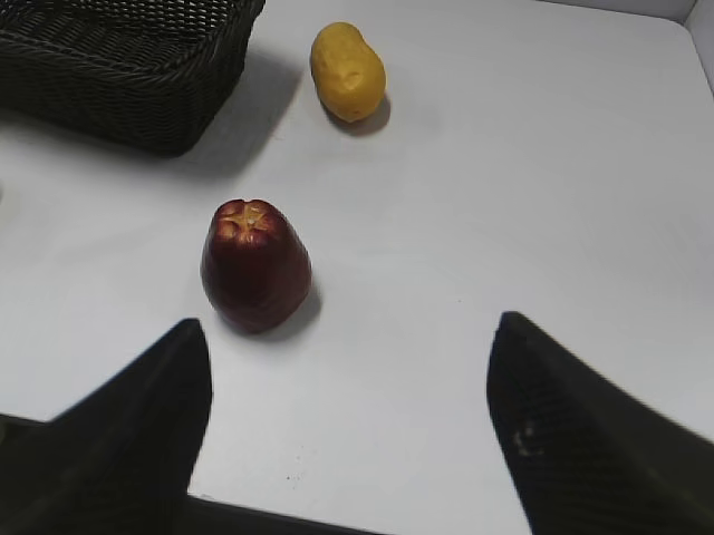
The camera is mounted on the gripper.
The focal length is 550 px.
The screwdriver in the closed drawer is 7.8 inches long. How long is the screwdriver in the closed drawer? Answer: 7.8 inches.
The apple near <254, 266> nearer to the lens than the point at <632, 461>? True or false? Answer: false
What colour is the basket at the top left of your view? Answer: Black.
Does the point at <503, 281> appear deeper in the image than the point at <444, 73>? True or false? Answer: false
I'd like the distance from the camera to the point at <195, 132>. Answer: ~46.6 cm
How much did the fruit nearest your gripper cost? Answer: I can't tell its price from the photo.
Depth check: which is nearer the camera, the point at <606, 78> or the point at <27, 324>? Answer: the point at <27, 324>
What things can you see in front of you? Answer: A dark red apple-like fruit, a yellow fruit, a black basket, a white table and two dark gripper fingers.
